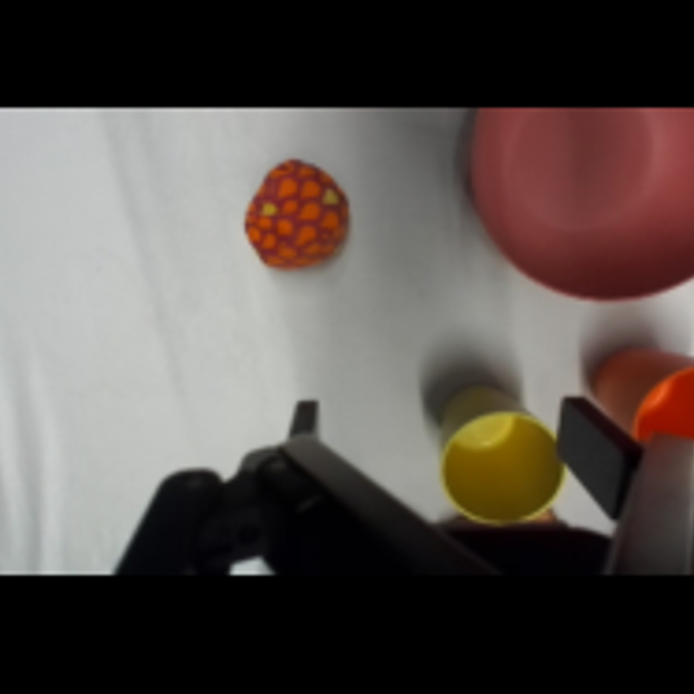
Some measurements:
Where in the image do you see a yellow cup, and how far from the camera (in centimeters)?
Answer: (502,458), 34.2 centimeters
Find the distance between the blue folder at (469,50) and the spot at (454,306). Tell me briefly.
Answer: I don't see the blue folder anywhere in the frame.
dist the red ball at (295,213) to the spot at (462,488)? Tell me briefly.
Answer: They're about 21.8 centimeters apart.
